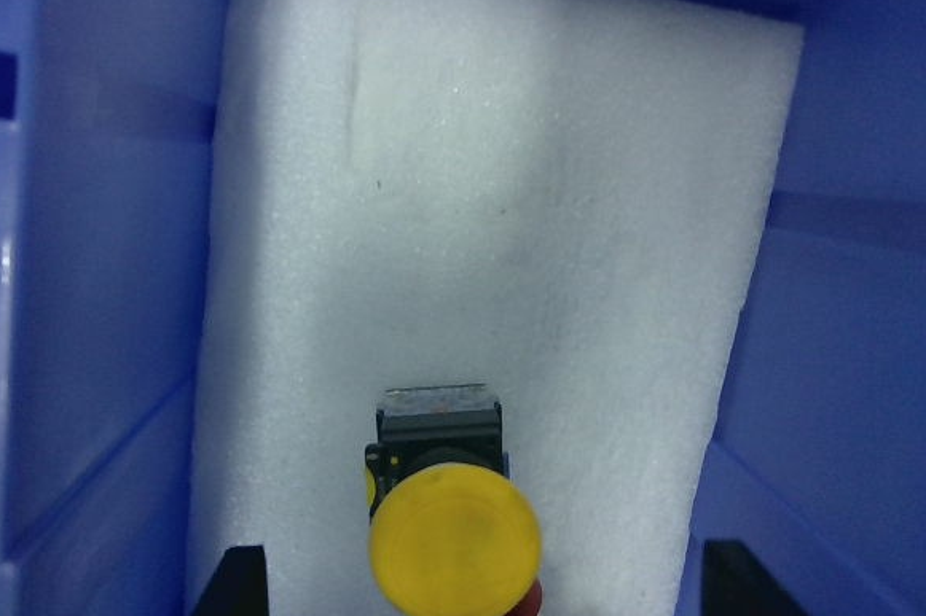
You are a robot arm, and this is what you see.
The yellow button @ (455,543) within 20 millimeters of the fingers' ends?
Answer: Yes
